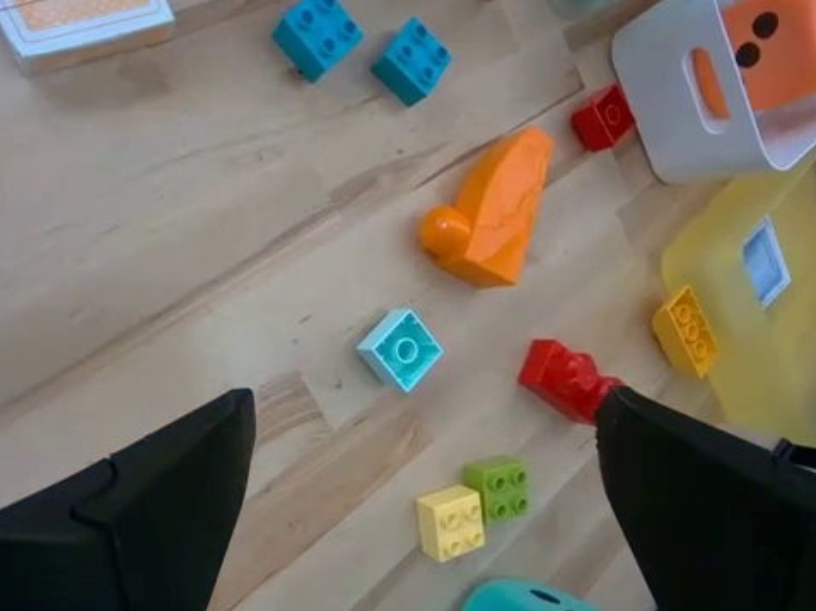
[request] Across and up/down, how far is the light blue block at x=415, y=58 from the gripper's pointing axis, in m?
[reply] 0.012 metres right; 0.083 metres up
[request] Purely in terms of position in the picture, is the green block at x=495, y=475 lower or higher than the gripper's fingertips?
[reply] lower
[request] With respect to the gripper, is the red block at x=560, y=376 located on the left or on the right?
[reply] right
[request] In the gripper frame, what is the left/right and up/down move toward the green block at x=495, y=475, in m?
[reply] 0.060 metres right; 0.142 metres down
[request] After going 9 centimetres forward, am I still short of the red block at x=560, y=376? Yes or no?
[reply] yes
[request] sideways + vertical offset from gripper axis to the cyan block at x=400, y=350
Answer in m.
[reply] 0.004 metres right; 0.066 metres down
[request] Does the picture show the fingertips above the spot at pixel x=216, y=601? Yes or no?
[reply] yes
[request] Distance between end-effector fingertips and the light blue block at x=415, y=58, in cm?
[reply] 24.8 centimetres
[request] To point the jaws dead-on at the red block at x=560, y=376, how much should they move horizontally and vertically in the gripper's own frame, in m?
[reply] 0.103 metres right; 0.096 metres down
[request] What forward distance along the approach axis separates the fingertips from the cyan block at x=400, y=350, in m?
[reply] 0.176 metres
